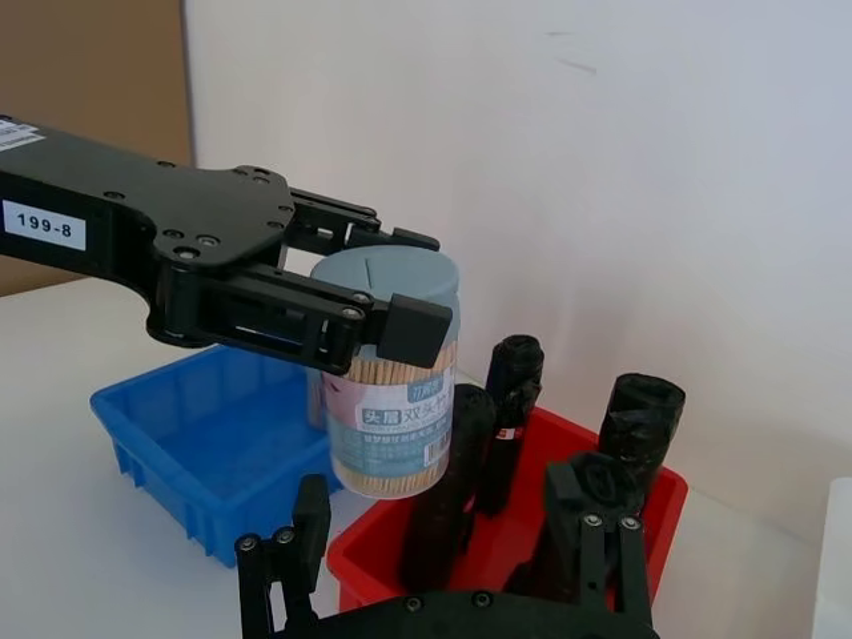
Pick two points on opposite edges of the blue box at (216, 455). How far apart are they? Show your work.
Actual size: about 16.3 cm
Opposite edges: (145, 488), (305, 415)
Size in the image = sqrt((305 - 145)^2 + (488 - 415)^2) = 176 px
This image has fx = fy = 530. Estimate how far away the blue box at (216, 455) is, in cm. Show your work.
Distance from the camera = focal length * actual size / size in the image = 530 * 16.3 / 176 = 49.1 cm
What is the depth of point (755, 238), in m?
0.418
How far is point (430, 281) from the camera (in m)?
0.164
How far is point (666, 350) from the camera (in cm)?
49.1
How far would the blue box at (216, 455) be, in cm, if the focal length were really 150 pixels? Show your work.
Distance from the camera = focal length * actual size / size in the image = 150 * 16.3 / 176 = 13.9 cm
